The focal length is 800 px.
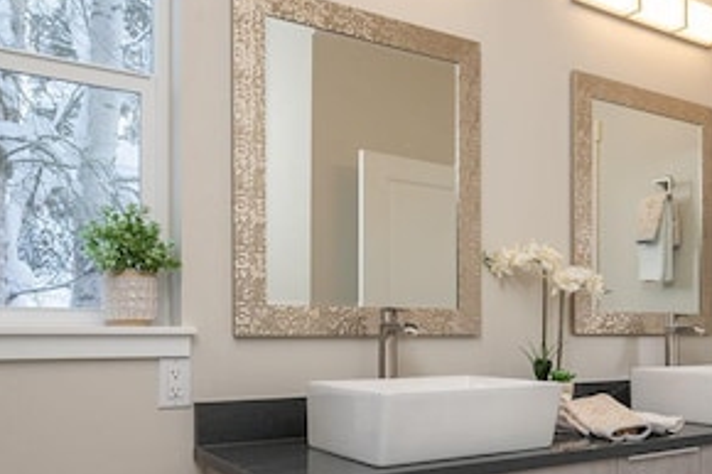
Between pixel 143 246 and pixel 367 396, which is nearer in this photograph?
pixel 367 396

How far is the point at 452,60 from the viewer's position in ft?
7.67

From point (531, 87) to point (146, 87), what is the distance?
1094mm

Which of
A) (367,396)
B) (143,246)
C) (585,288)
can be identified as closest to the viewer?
(367,396)

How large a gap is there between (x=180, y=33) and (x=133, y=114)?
0.22 meters

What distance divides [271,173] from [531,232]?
0.82 meters

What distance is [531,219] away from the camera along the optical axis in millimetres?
2422

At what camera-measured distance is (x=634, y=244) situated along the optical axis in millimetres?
2628

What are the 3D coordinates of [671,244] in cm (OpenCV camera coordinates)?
(111, 2, 269)

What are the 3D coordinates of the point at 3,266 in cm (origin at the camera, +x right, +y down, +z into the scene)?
(-74, 8, 195)

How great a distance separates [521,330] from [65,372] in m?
1.22

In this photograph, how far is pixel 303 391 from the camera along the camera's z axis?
2.05m

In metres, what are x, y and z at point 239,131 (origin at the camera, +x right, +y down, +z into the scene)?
(-0.26, -0.24, 2.05)

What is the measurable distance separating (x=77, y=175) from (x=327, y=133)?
1.92ft

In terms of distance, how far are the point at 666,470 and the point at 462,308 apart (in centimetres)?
73

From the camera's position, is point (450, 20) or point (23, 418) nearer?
point (23, 418)

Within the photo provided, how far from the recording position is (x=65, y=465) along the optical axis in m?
1.81

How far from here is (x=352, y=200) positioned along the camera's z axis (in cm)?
217

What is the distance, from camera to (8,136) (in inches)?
78.0

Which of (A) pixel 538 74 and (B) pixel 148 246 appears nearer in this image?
(B) pixel 148 246

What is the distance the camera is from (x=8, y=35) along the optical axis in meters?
2.02

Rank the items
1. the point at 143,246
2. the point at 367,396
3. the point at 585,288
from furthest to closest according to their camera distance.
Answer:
the point at 585,288, the point at 143,246, the point at 367,396

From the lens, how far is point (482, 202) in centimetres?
234
